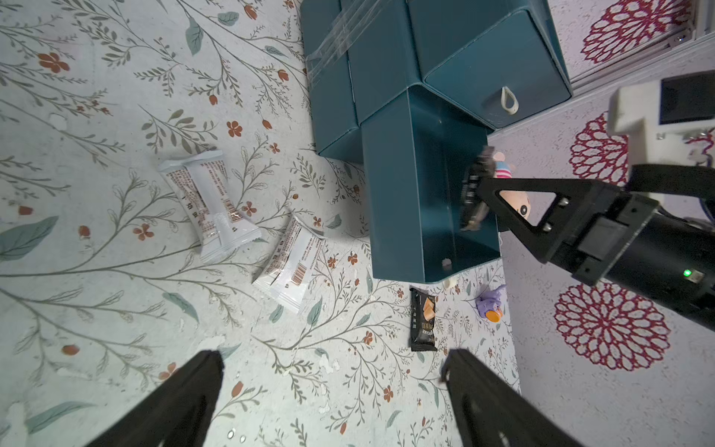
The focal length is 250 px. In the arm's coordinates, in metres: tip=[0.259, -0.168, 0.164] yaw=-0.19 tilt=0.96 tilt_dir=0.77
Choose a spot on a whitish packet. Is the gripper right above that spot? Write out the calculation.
Whitish packet: pixel (194, 176)
Going straight down, the gripper lands at: (221, 326)
Offset right in the image ≈ -0.037 m
Offset up in the image ≈ 0.113 m
Image right, in the arm's axes = (cos(yaw), sin(yaw)) = (cos(-0.19), sin(-0.19)) = (0.982, -0.189)
Image up, in the arm's axes = (-sin(yaw), cos(yaw)) = (0.189, 0.982)
Move = offset right · image right + offset up · image up = -0.037 · (0.982, -0.189) + 0.113 · (0.189, 0.982) = (-0.015, 0.118) m
Goal = tip + move = (0.259, -0.168) + (-0.015, 0.118) = (0.244, -0.050) m
Distance to move = √((-0.015)² + 0.118²) = 0.119 m
Lined up (within 0.02 m)? 0.119 ≥ 0.02, so no
